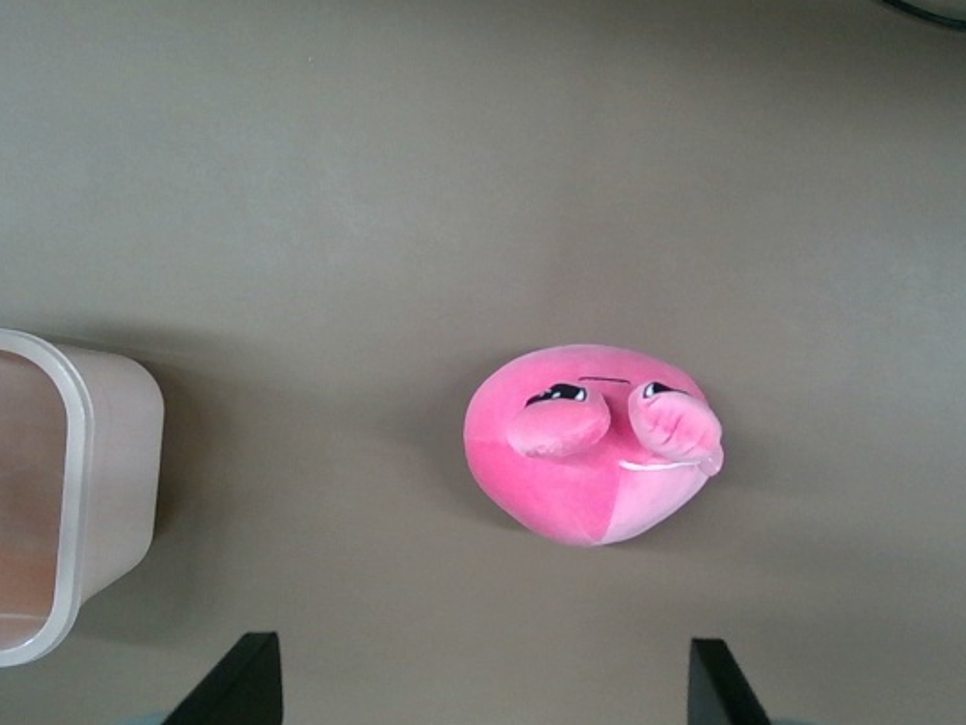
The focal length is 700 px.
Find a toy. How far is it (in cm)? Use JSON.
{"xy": [591, 442], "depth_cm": 40.1}
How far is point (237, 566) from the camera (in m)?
0.62
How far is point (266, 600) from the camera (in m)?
0.62
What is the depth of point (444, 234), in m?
0.58
